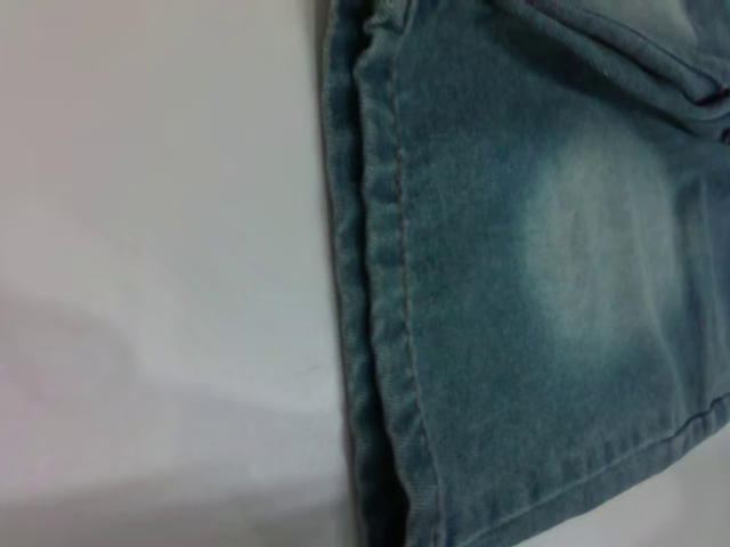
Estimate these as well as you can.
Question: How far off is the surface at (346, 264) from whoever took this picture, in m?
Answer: 0.182 meters

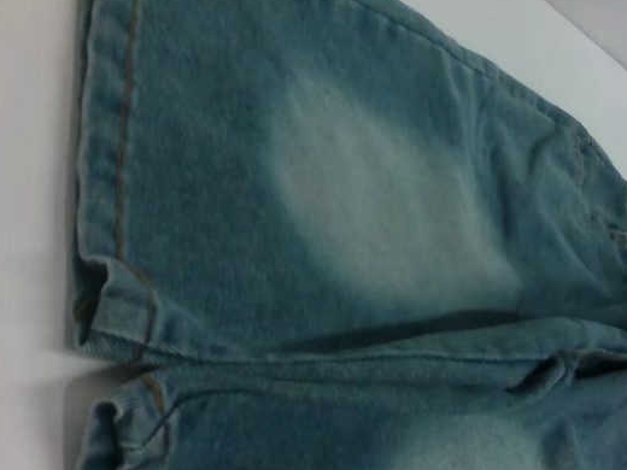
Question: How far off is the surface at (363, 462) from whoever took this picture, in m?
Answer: 0.255 meters

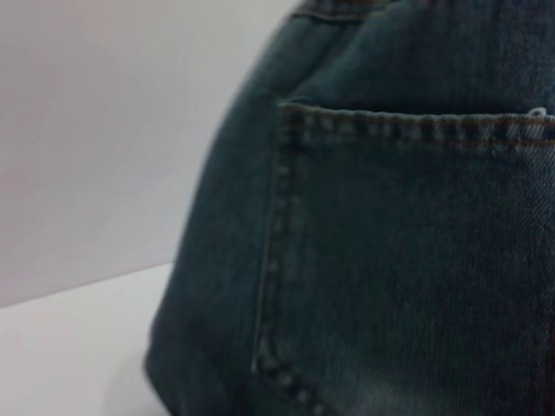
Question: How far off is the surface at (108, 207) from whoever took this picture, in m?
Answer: 0.420 meters

